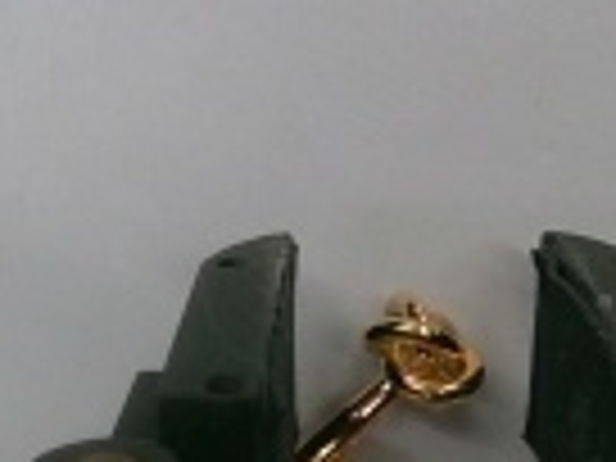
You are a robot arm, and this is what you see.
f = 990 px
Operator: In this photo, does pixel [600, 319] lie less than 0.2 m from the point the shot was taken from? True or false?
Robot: True
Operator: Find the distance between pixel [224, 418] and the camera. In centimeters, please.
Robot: 7.1 cm
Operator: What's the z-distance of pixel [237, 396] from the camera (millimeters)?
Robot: 71 mm
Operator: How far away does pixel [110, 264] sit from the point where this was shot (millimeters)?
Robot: 118 mm
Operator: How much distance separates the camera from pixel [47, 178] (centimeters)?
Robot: 12.1 cm
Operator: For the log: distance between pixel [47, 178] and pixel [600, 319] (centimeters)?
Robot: 7.0 cm
